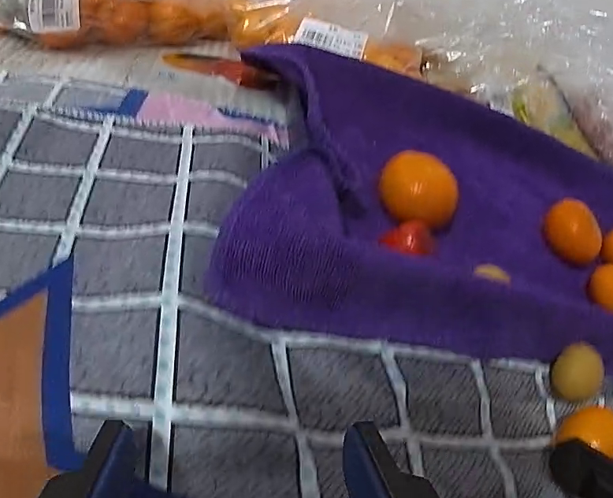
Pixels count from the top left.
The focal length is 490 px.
Query: Point (500, 328) and the cloth at (12, 203): distance (cm)?
Result: 20.7
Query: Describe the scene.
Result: A purple cloth lies on a grey checked cloth, with oranges and a shiny red item resting in its folds. Clear plastic bags, some holding orange fruit, sit along the back. Dark gripper tips show at the bottom edge.
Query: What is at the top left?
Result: It is a clear plastic bag of orange fruit with a white label.
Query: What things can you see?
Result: I can see oranges, a small red item, a round tan item, a purple cloth, a grey checked cloth and some clear plastic bags.
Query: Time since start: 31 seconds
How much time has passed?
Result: 31 seconds have passed since the start.
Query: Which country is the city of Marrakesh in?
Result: Marrakesh is in Morocco.
